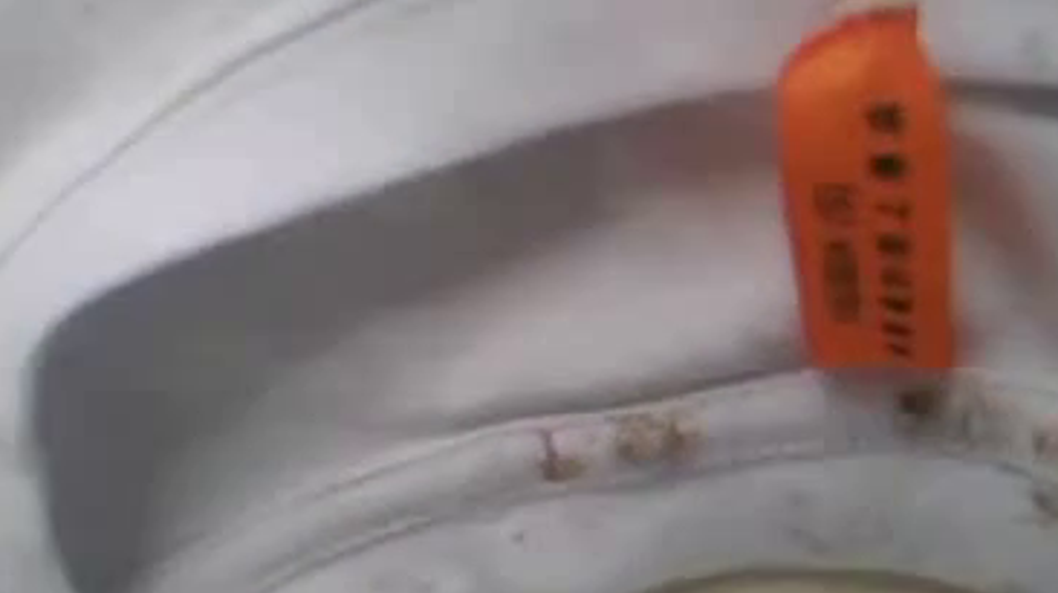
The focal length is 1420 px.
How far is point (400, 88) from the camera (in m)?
0.15
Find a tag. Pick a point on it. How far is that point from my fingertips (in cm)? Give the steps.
Where the fingertips would meet: at (537, 590), depth: about 12.0 cm
Tag: at (865, 157), depth: about 12.0 cm
Forward = object depth - fingertip depth = 12.0 - 12.0 = 0.0 cm
Right of the fingertips: about 2.8 cm
Down from the fingertips: about -3.6 cm
Distance = sqrt(forward^2 + right^2 + down^2) = sqrt(0.0^2 + 2.8^2 + (-3.6)^2) = 4.6 cm
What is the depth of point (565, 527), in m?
0.17
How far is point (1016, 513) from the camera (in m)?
0.15
